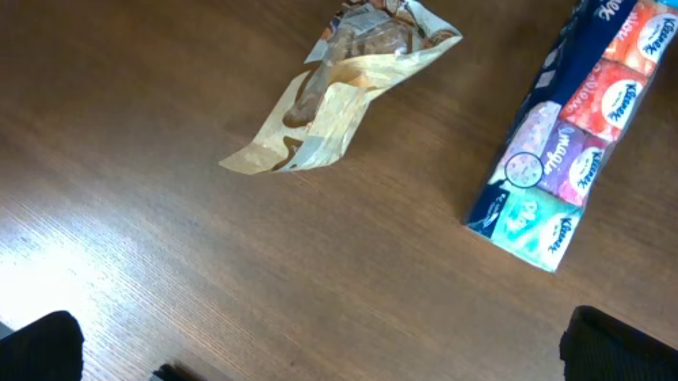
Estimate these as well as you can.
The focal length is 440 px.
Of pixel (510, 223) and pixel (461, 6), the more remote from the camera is pixel (461, 6).
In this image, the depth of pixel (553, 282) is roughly 377 mm.
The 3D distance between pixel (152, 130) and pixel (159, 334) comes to 195 mm.
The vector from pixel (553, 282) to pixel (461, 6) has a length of 257 mm.
